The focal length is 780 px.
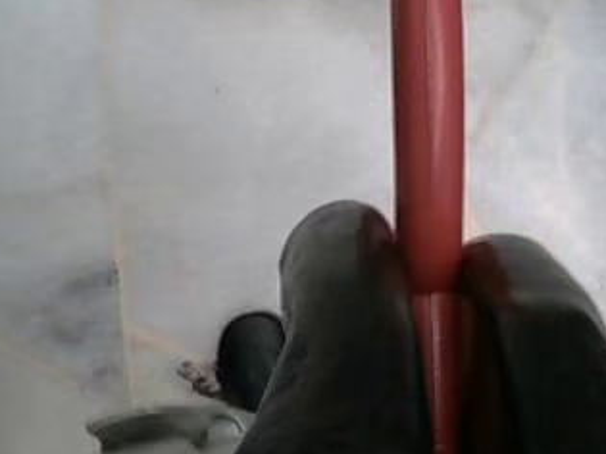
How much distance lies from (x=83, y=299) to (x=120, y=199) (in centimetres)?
8.6

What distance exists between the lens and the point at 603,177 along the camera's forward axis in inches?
26.23

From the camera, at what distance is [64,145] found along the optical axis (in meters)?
0.647

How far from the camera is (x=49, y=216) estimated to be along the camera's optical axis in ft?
2.103

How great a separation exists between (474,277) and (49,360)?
23.45 inches

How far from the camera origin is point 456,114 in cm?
9.2

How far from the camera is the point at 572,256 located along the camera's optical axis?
0.658m

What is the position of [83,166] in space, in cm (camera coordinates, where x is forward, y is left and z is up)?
(64.6, 17.7, 4.8)

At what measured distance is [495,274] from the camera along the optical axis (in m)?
0.083

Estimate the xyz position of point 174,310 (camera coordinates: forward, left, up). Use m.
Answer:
(0.635, 0.104, -0.068)

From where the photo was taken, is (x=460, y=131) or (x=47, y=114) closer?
(x=460, y=131)

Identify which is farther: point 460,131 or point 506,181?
point 506,181

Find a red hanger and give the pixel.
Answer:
(424,43)

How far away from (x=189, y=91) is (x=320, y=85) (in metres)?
0.108

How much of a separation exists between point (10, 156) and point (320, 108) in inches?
10.02

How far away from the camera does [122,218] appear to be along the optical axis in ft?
2.105

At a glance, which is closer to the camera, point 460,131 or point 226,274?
point 460,131

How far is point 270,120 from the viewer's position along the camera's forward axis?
65.5cm
